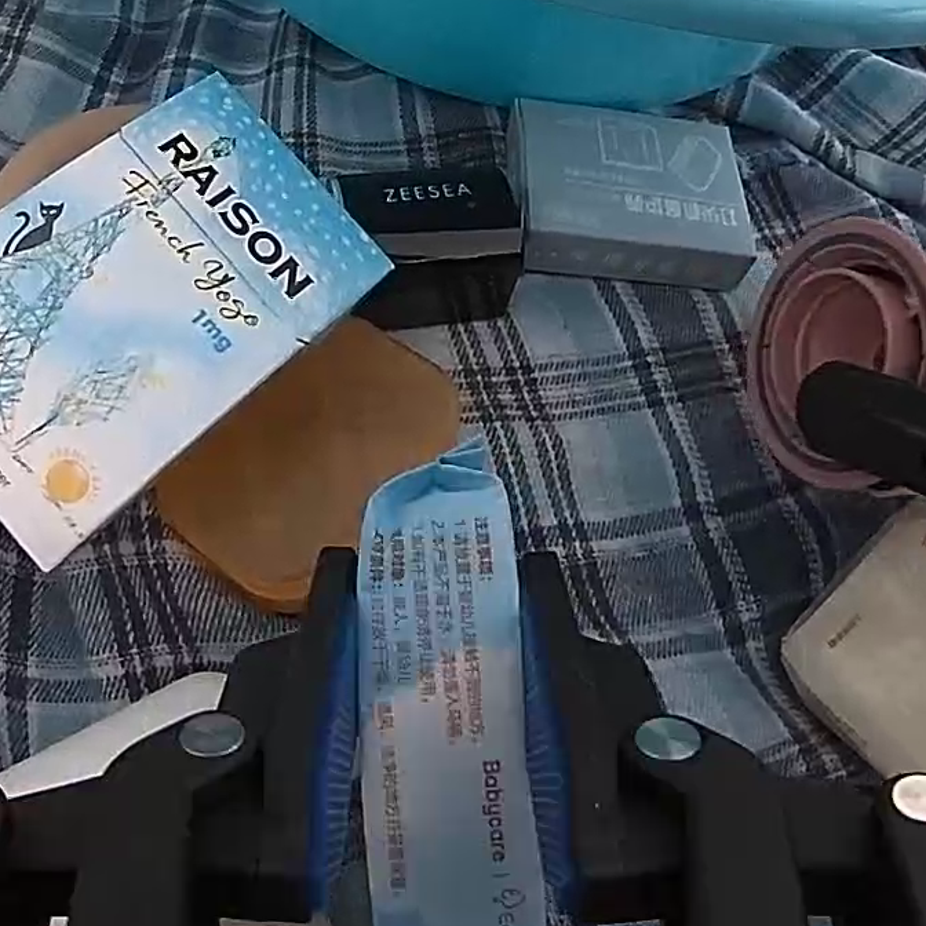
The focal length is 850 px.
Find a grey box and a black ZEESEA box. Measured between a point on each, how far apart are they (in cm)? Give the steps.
Grey box: pixel (635, 210), depth ≈ 21.1 cm
Black ZEESEA box: pixel (430, 218), depth ≈ 18.9 cm
Offset in the image plane ≈ 5.3 cm
Depth offset = 21.1 - 18.9 = 2.2 cm
Total distance = sqrt(offset in the image plane^2 + depth offset^2) = sqrt(5.3^2 + 2.2^2) = 5.7 cm
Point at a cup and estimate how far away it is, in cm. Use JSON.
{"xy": [855, 305], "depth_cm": 17.1}
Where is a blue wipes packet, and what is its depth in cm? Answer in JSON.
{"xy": [445, 737], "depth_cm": 10.3}
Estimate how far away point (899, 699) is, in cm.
14.9
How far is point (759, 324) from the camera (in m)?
0.192
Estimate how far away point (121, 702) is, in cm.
14.9
